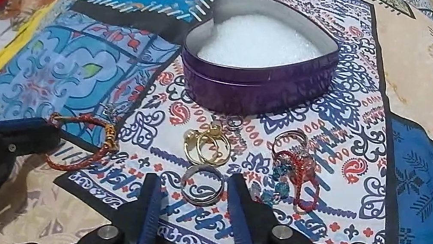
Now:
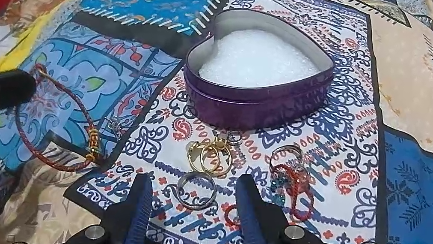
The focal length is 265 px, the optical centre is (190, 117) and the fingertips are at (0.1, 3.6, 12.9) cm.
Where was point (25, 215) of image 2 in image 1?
[14, 203]
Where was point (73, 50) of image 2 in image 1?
[70, 37]
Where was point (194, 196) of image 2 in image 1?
[191, 184]
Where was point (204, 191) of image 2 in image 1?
[202, 179]
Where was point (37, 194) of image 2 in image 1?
[26, 181]
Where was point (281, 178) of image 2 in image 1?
[284, 166]
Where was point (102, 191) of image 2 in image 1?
[94, 178]
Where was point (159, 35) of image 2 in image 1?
[158, 21]
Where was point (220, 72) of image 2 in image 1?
[220, 54]
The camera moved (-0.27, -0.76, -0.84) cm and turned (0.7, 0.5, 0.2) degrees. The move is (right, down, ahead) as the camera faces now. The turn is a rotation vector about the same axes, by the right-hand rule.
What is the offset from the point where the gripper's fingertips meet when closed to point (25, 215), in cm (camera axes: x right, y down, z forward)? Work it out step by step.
Match in image 1: (14, 203)
Lens distortion: too large to triangulate
Depth by eye ≈ 14.2 cm
Right of the camera ≈ -11.0 cm
Down from the camera ≈ 6.5 cm
From the fingertips = (right, down, depth) - fingertips = (-11.0, 6.5, 14.2) - (0.1, 3.6, 12.9) = (-11.1, 2.9, 1.3) cm
Is that point where the fingertips would close? no
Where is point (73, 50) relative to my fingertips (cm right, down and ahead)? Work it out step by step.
Match in image 1: (70, 37)
Lens distortion: too large to triangulate
Depth by eye ≈ 23.1 cm
Right of the camera ≈ -11.2 cm
Down from the camera ≈ -6.4 cm
From the fingertips = (right, down, depth) - fingertips = (-11.2, -6.4, 23.1) - (0.1, 3.6, 12.9) = (-11.3, -10.0, 10.2) cm
Is that point where the fingertips would close? no
